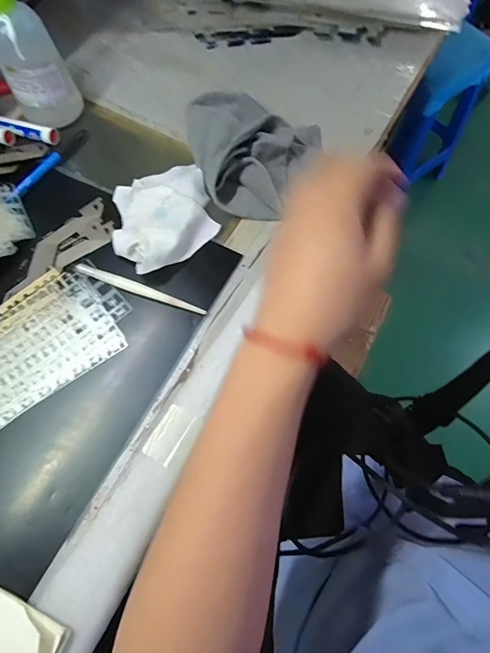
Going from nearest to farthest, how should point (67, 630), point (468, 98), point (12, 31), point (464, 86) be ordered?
point (67, 630) < point (12, 31) < point (464, 86) < point (468, 98)

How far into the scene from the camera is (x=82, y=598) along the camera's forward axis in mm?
263

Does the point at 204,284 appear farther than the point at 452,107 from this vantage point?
No

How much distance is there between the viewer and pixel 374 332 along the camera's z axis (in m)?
1.02

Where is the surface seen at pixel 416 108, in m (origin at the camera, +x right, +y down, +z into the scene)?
(0.475, -0.605, 1.018)

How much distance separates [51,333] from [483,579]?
16.32 inches

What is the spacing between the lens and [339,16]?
466mm

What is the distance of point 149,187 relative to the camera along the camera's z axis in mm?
383

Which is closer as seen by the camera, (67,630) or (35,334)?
(67,630)

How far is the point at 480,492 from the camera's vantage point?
229 mm

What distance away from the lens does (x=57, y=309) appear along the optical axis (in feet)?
1.12

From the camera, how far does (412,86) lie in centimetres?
45.2

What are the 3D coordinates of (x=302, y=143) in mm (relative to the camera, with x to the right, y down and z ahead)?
(64, -205, 411)

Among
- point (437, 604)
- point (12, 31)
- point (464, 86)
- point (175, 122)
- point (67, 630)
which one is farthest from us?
point (464, 86)

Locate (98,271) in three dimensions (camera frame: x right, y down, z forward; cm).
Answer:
(-14.0, -5.2, 35.1)

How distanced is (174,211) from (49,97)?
0.19 meters

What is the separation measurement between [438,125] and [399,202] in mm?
1462

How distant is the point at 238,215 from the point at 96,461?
0.865ft

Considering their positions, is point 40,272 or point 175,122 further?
point 175,122

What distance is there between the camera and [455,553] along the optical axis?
316mm

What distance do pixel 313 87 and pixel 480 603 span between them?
0.53 metres

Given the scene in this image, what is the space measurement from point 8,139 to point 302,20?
1.275ft

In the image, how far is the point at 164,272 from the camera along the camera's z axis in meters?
0.35
